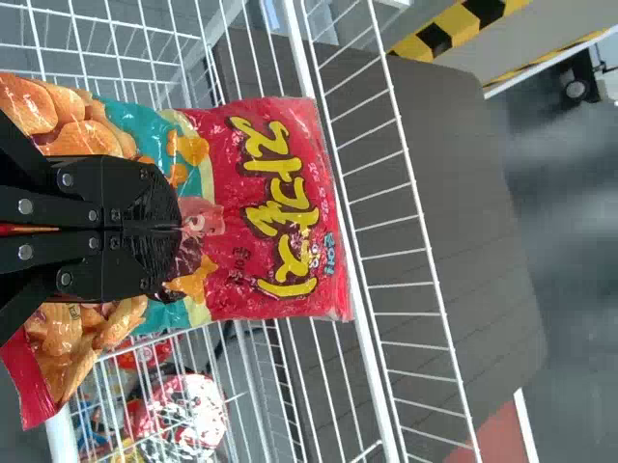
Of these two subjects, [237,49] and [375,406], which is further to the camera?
[237,49]

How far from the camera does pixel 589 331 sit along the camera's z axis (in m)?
3.130

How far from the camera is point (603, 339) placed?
3.253 metres

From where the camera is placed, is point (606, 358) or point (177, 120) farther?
point (606, 358)

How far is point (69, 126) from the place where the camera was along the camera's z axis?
180mm

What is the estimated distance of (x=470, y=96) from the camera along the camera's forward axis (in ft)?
3.116

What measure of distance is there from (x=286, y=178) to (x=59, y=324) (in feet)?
0.466

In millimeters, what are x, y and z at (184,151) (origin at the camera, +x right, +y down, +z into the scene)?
(-70, -43, 215)

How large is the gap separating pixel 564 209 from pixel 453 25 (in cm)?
264.6

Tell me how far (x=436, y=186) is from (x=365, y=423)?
0.479 metres

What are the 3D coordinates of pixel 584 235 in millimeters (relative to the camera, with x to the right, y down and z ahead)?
(2500, 73, 3397)

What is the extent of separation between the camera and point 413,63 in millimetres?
822

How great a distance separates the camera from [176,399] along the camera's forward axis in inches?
22.36

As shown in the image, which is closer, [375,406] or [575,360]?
[375,406]

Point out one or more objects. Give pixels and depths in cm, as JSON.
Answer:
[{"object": "snack bag", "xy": [281, 206], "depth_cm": 23.2}]

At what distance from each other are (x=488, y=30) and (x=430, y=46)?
196 millimetres

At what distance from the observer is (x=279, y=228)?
0.226 metres

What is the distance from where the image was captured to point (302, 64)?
1.241 ft
